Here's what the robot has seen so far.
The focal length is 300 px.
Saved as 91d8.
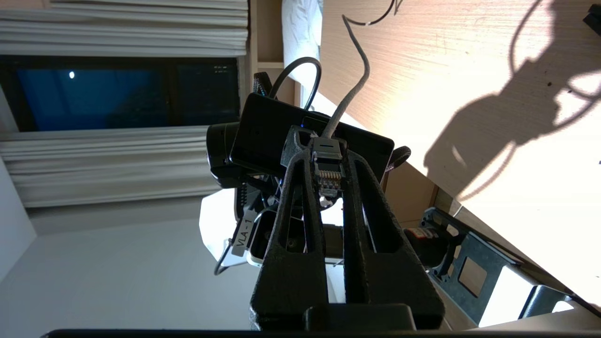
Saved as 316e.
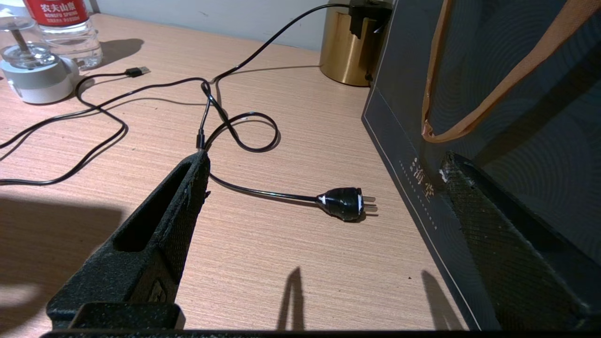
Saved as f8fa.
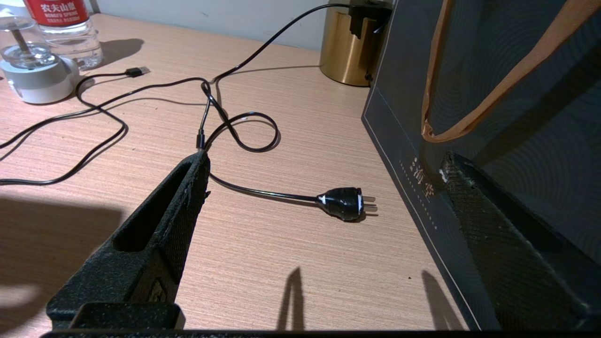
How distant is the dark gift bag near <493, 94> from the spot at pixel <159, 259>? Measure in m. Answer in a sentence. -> My estimate is 0.193m.
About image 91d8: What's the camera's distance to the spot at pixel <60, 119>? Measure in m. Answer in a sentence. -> The camera is 2.391m from the spot at pixel <60, 119>.
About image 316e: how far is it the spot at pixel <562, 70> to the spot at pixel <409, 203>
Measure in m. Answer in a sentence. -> That's roughly 0.189m.
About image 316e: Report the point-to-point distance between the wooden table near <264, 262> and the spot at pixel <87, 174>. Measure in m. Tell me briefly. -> Approximately 0.207m.
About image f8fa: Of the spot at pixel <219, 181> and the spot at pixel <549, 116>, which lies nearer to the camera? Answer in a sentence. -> The spot at pixel <549, 116> is nearer the lens.
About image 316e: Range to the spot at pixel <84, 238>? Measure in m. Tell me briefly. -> Approximately 0.256m.
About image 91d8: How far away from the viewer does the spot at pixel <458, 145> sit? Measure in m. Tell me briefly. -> Around 0.511m.
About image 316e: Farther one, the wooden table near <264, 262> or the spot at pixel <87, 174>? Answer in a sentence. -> The spot at pixel <87, 174> is farther.
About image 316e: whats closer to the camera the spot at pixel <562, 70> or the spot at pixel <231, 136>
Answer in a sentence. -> The spot at pixel <562, 70> is closer.
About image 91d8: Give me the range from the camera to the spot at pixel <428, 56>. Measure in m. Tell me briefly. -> Estimated at 0.562m.
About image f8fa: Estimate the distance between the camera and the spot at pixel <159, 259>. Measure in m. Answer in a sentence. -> I'd say 0.075m.
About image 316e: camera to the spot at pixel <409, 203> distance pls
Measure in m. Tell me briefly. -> 0.327m from the camera.
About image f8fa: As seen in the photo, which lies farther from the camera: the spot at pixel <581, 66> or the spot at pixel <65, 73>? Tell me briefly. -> the spot at pixel <65, 73>
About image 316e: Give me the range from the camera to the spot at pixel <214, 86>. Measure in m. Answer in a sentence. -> That's 0.458m.
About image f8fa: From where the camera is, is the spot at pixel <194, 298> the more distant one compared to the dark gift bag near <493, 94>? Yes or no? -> Yes
